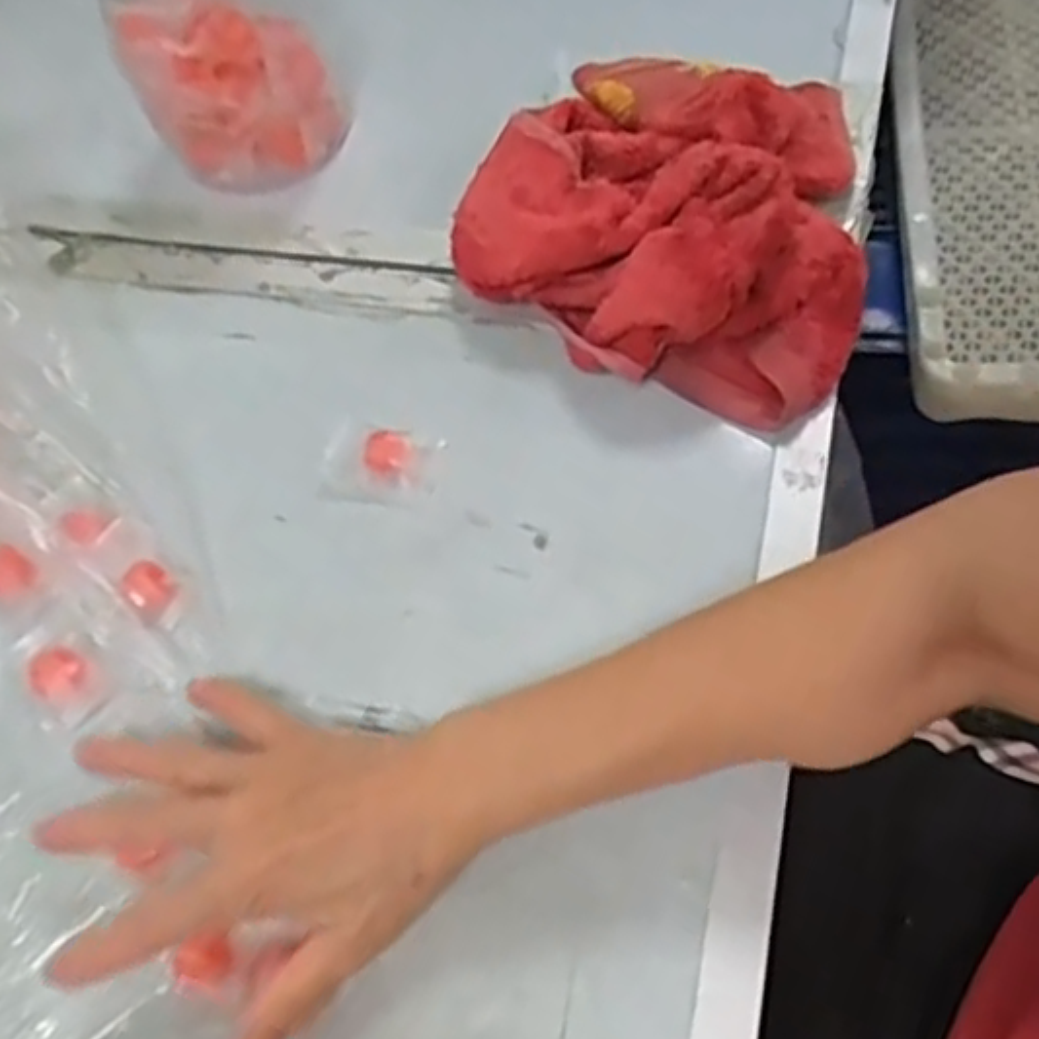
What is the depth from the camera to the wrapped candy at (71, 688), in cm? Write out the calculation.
Opposite edges: (25, 683), (107, 683)
True size across the line of sight ≈ 3.6 cm
Apparent size = 107 - 25 = 82 px
Focal length ≈ 1110 px
Depth = focal length * true size / apparent size = 1110 * 3.6 / 82 = 48.7 cm
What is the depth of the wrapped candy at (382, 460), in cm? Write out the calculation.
Opposite edges: (324, 458), (437, 472)
True size across the line of sight ≈ 5.4 cm
Apparent size = sqrt((437 - 324)^2 + (472 - 458)^2) = 114 px
Depth = focal length * true size / apparent size = 1110 * 5.4 / 114 = 52.6 cm
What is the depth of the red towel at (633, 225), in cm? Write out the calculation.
Opposite edges: (449, 246), (859, 246)
True size across the line of sight ≈ 20.1 cm
Apparent size = 859 - 449 = 410 px
Depth = focal length * true size / apparent size = 1110 * 20.1 / 410 = 54.4 cm
